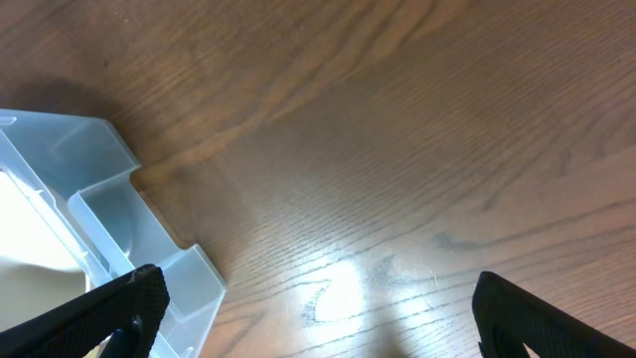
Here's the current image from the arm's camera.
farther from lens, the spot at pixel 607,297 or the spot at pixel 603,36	spot at pixel 607,297
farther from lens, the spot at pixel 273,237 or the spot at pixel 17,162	spot at pixel 273,237
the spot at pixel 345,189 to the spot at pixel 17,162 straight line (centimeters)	25.9
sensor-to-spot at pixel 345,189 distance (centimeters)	32.6
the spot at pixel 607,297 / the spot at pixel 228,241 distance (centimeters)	39.4
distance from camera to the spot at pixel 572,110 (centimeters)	29.2
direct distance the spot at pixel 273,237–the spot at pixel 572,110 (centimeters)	31.0
